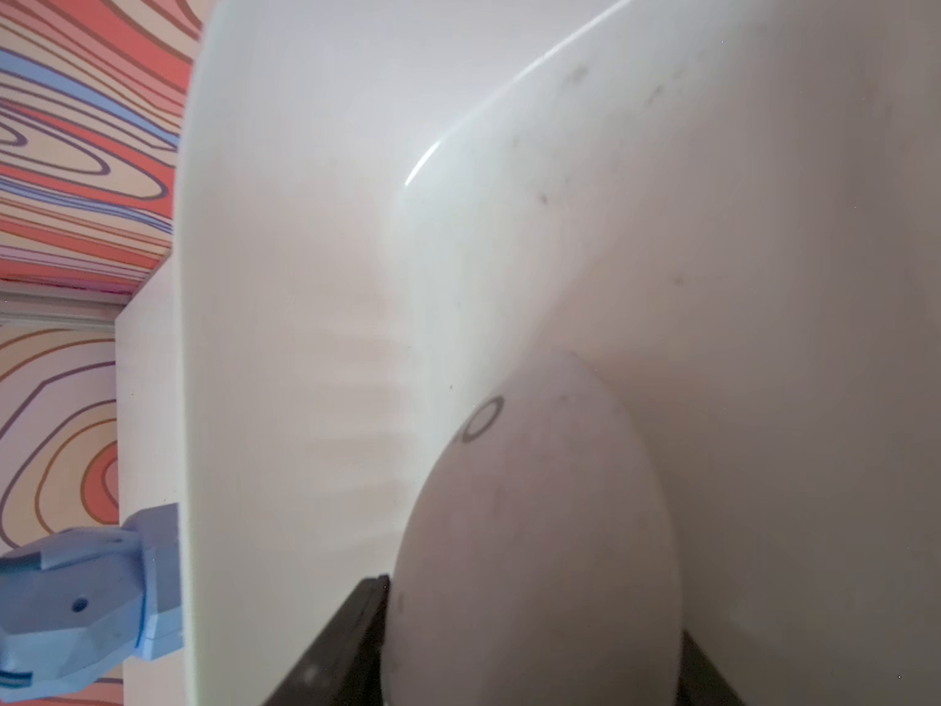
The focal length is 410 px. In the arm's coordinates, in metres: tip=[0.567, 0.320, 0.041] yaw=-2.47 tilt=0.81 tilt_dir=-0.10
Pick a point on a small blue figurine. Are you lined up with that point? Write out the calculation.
Small blue figurine: at (70, 606)
Going straight down, the gripper lands at: (515, 604)
Error right in the picture ≈ -0.170 m
Error up in the picture ≈ -0.029 m
Picture right, in the arm's axes = (cos(yaw), sin(yaw)) = (cos(-2.47), sin(-2.47)) = (-0.783, -0.622)
Picture up, in the arm's axes = (-sin(yaw), cos(yaw)) = (0.622, -0.783)
Move = error right × picture right + error up × picture up = -0.170 × (-0.783, -0.622) + (-0.029) × (0.622, -0.783) = (0.115, 0.128) m
Target = tip + move = (0.567, 0.320) + (0.115, 0.128) = (0.682, 0.448) m
Distance to move = √(0.115² + 0.128²) = 0.172 m
Lined up (within 0.02 m)? 0.172 ≥ 0.02, so no
